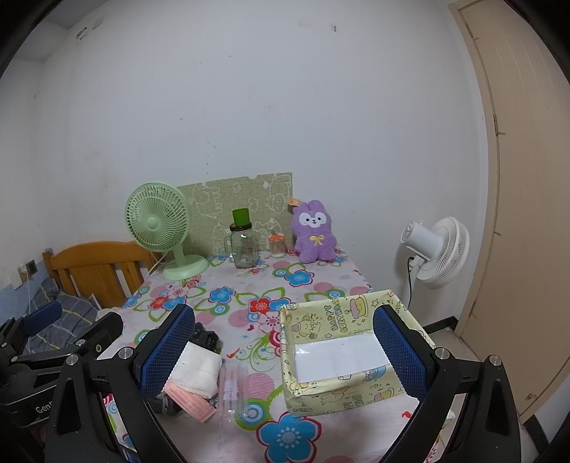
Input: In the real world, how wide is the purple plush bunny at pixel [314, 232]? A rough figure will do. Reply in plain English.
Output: The real-world width of the purple plush bunny at pixel [314, 232] is close to 12 cm.
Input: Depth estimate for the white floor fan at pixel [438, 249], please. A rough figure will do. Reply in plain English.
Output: Relative to the camera, the white floor fan at pixel [438, 249] sits at a depth of 66 cm.
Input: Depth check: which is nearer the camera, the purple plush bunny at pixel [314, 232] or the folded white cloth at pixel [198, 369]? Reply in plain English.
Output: In this photo, of the purple plush bunny at pixel [314, 232] and the folded white cloth at pixel [198, 369], the one closer to the camera is the folded white cloth.
